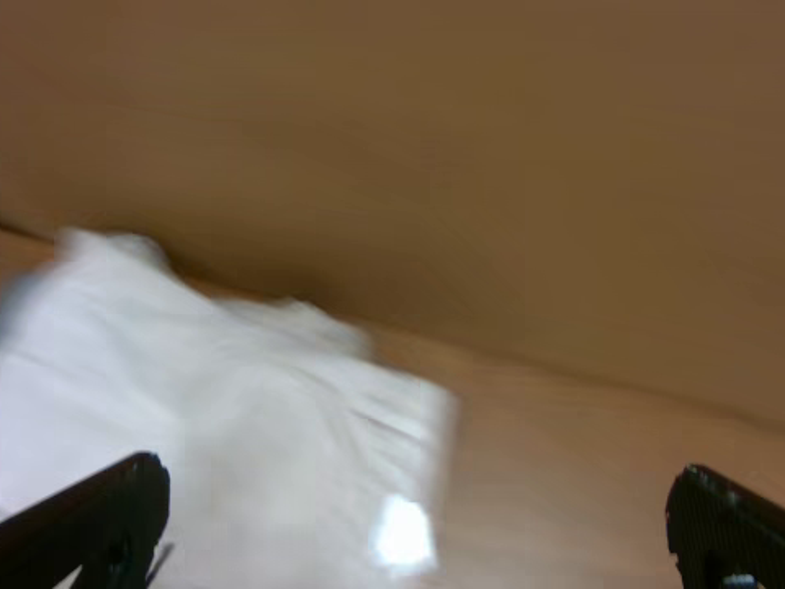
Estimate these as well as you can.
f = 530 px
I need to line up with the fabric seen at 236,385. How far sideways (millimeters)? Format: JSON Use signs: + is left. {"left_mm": 121}
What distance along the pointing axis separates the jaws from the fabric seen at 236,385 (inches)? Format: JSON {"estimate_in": 8.4}
